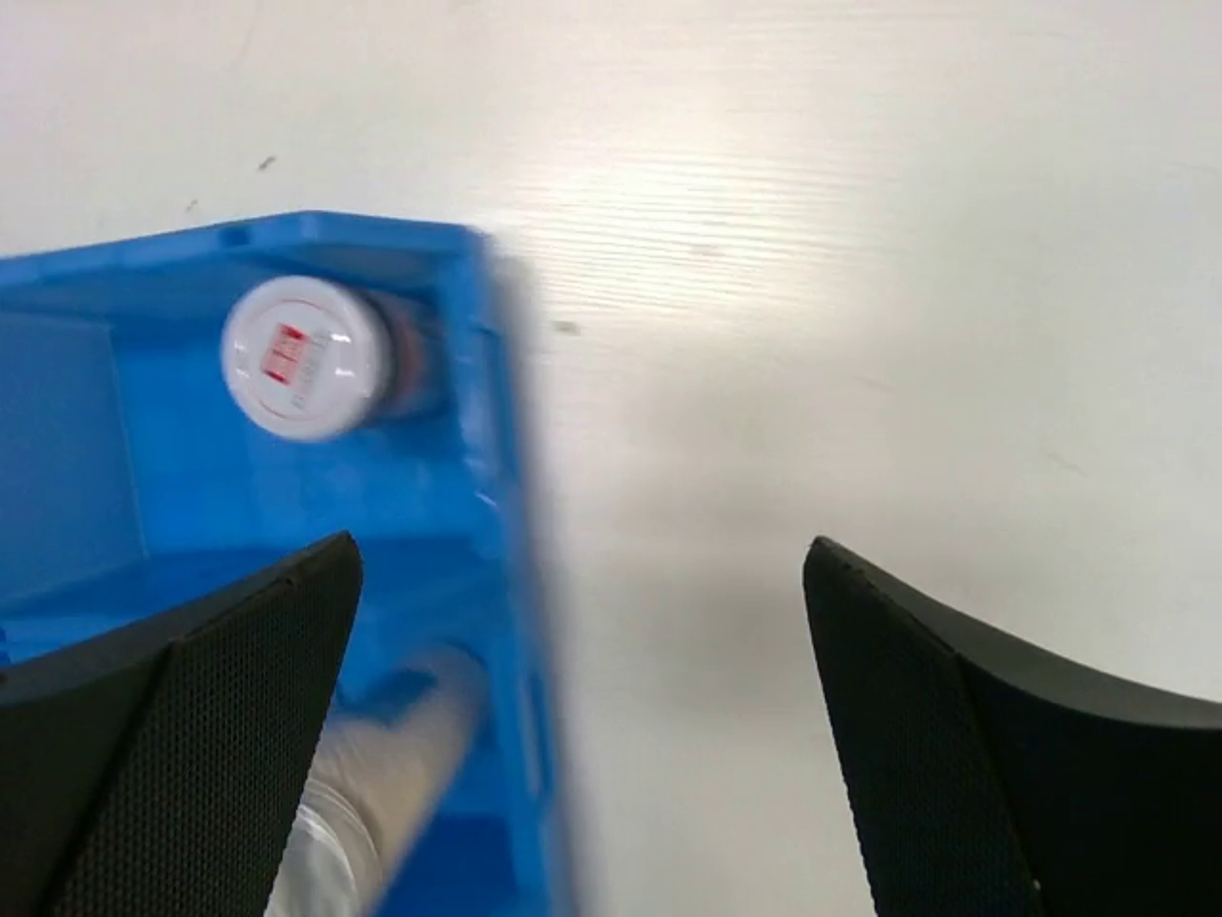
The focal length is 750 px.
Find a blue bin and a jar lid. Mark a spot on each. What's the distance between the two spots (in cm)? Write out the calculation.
Blue bin: pixel (146, 495), depth ≈ 40.5 cm
Jar lid: pixel (302, 342), depth ≈ 27.7 cm
Offset across the image ≈ 15.2 cm
Depth offset = 40.5 - 27.7 = 12.8 cm
Total distance = √(offset across the image² + depth offset²) = √(15.2² + 12.8²) = 19.9 cm
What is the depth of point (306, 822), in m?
0.24
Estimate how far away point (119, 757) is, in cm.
7.7
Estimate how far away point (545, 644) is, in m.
0.38
